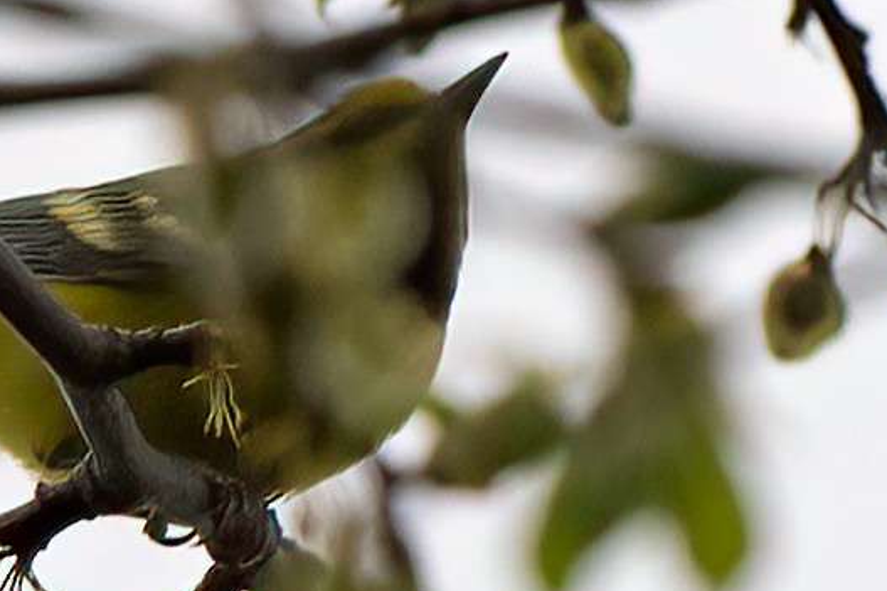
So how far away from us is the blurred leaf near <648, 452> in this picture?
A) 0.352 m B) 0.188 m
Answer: A)
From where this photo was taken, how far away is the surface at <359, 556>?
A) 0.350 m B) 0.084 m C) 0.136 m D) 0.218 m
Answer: A)
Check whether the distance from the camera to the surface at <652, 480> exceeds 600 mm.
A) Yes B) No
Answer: B)
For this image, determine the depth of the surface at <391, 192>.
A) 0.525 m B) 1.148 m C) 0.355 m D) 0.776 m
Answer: C)
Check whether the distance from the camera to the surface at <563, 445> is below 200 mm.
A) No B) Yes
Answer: A)
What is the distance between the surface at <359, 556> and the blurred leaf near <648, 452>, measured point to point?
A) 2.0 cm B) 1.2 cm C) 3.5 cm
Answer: C)
